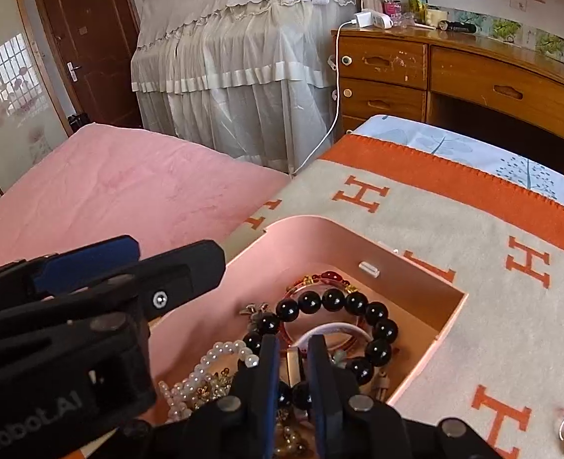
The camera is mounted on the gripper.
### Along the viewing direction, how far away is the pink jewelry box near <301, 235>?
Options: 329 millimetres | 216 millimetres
216 millimetres

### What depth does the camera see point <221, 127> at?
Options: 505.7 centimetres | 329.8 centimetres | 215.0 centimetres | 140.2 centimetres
140.2 centimetres

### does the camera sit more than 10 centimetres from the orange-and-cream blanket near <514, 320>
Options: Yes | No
Yes

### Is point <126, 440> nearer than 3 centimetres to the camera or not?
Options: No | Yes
No

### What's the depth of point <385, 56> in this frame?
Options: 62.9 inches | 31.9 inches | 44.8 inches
31.9 inches

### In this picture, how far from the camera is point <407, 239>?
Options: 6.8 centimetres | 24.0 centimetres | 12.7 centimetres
24.0 centimetres

